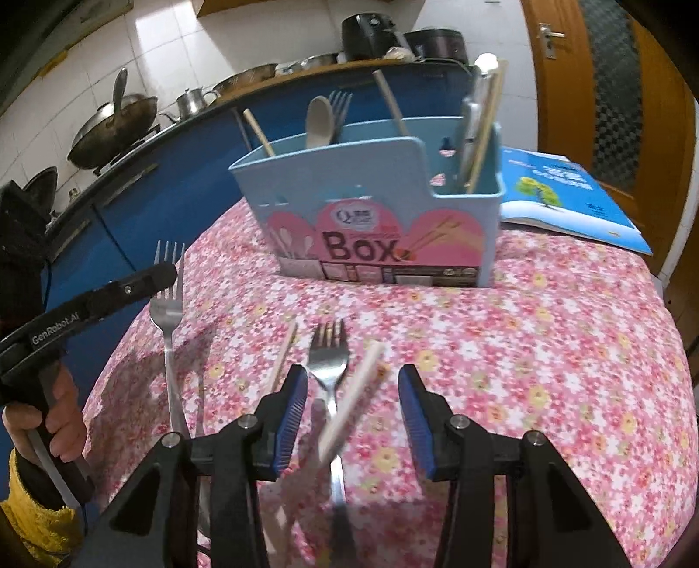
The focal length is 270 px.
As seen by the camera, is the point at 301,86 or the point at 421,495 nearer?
the point at 421,495

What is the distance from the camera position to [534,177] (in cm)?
25.8

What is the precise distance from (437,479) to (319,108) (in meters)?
0.22

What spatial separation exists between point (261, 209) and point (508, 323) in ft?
0.64

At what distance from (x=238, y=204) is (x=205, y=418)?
36.9cm

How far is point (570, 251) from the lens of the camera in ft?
0.58

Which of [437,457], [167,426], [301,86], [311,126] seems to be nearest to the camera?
[437,457]

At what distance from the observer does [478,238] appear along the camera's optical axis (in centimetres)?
15.1

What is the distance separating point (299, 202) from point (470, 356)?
146mm

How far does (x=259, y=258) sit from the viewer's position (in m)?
0.29

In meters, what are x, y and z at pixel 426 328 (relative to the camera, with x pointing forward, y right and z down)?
(0.162, 0.048, 0.016)

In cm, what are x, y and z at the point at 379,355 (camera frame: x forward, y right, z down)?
(15.5, 1.7, 3.0)

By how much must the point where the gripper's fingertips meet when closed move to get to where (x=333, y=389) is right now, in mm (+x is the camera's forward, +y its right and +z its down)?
(15, -10, 12)

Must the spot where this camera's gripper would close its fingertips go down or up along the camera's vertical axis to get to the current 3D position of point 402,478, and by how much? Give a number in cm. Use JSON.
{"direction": "down", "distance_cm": 4.7}

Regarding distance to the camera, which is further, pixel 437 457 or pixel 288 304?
pixel 288 304

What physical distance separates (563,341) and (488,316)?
0.06 metres

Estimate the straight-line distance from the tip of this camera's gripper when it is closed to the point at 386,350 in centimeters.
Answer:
3.7

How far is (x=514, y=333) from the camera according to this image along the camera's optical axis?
0.466ft

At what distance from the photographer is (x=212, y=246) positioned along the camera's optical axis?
32.2 cm

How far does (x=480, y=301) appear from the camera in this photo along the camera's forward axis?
6.51 inches

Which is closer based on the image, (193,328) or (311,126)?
(311,126)

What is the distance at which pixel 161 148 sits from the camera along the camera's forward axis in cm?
38.6

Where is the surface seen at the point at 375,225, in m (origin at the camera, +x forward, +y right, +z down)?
(0.163, 0.016, -0.049)

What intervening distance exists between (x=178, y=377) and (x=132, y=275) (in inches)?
3.60

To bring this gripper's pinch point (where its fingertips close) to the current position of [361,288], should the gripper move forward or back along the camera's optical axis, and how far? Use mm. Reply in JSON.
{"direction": "forward", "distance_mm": 72}

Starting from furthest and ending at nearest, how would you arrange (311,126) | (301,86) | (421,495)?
1. (301,86)
2. (311,126)
3. (421,495)

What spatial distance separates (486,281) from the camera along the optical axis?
0.594ft
